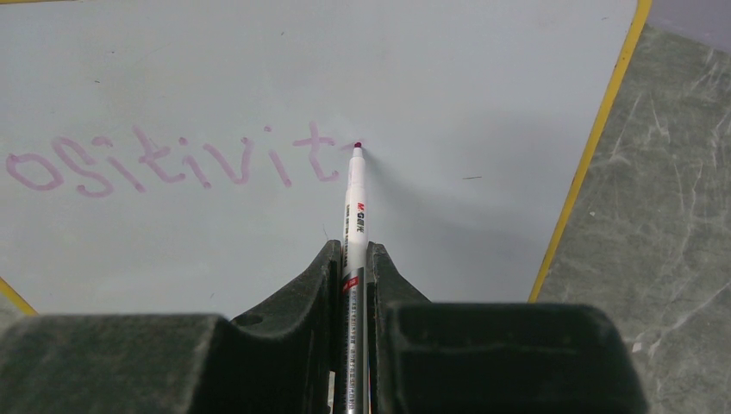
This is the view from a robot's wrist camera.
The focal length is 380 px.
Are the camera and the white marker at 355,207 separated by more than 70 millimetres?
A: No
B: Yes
B
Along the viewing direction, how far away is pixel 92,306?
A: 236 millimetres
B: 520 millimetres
A
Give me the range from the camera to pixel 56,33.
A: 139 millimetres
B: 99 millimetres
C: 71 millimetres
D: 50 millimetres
A
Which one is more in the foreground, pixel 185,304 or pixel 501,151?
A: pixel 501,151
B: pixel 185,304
A
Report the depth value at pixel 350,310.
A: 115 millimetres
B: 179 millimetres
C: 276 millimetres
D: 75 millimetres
A
